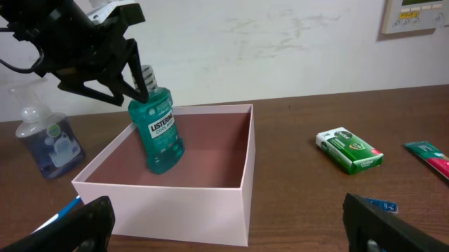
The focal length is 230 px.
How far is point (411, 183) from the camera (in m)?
0.31
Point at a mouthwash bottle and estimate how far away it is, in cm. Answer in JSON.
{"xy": [151, 114], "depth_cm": 34.0}
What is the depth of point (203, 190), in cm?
21.6
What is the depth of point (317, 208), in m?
0.29
